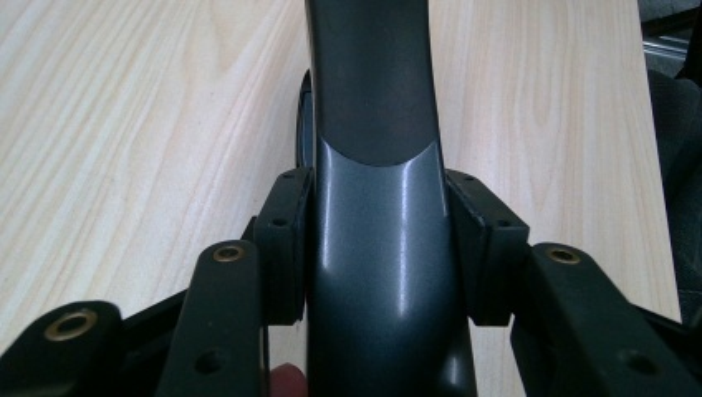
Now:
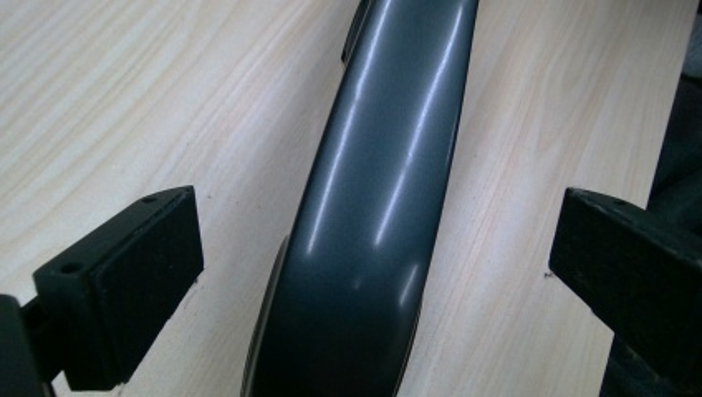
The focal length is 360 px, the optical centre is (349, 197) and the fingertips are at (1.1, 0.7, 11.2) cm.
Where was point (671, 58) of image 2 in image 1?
[631, 56]
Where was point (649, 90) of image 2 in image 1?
[623, 97]
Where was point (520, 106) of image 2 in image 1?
[501, 161]
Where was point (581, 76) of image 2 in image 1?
[552, 106]
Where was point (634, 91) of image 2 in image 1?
[610, 104]
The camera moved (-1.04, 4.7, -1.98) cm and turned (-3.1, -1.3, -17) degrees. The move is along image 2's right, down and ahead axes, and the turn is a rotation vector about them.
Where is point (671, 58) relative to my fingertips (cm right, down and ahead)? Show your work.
Match in image 1: (631, 56)
Lens distortion: small
Corrected for the turn = (631, 56) rotated by (3.1, 1.3, 17) degrees = (682, 124)
Shift in y = 124 - 58 = 66 px
Pixels from centre = 124 - 197 = -73 px
Depth = (focal length × move down - pixels from centre × move ahead) / shift = (360 × 4.7 - (-73) × (-1.98)) / 66 = (1692 - 144.54) / 66 = 1547.46 / 66 = 23.4 cm
Right of the camera ≈ 21.2 cm
Down from the camera ≈ -9.1 cm
Offset = (right, down, depth) - fingertips = (21.2, -9.1, 23.4) - (1.1, 0.7, 11.2) = (20.1, -9.8, 12.2) cm
Is that point where the fingertips would close? no
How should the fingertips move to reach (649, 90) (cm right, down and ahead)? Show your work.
Match in image 1: (623, 97)
Lens distortion: small
Corrected for the turn = (623, 97) rotated by (3.1, 1.3, 17) degrees = (660, 163)
Shift in y = 163 - 90 = 73 px
Pixels from centre = 163 - 197 = -34 px
Depth = (focal length × move down - pixels from centre × move ahead) / shift = (360 × 4.7 - (-34) × (-1.98)) / 73 = (1692 - 67.32) / 73 = 1624.68 / 73 = 22.3 cm
Right of the camera ≈ 18.9 cm
Down from the camera ≈ -6.7 cm
Offset = (right, down, depth) - fingertips = (18.9, -6.7, 22.3) - (1.1, 0.7, 11.2) = (17.8, -7.4, 11.1) cm
Is that point where the fingertips would close? no
